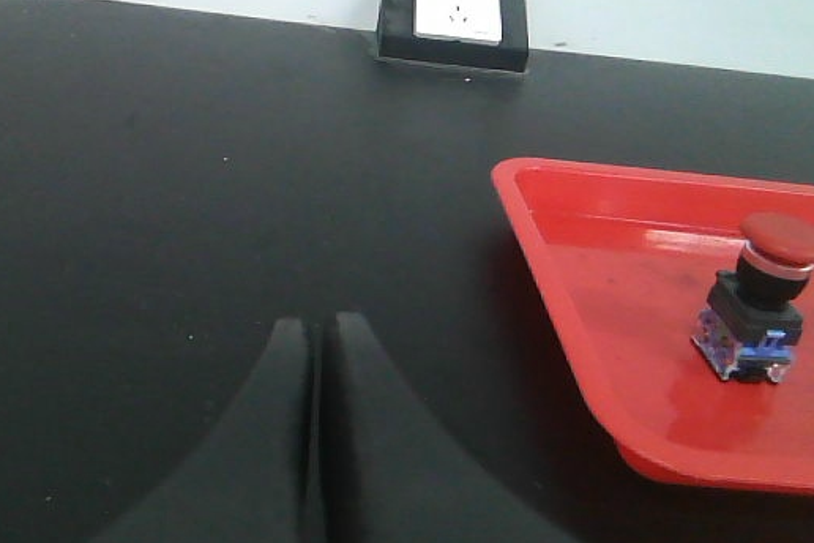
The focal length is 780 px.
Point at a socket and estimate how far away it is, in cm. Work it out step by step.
Pixel: (456, 7)
Opposite edges: (416, 2), (501, 11)
Size in pixels = √((501 - 416)² + (11 - 2)²) = 85 px
True size ≈ 8.6 cm
Depth = focal length · true size / size in pixels = 780 · 8.6 / 85 = 78.9 cm
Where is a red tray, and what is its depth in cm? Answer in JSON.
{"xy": [625, 247], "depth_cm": 48.1}
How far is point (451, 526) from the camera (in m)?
0.07
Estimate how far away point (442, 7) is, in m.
0.78
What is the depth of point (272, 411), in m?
0.09
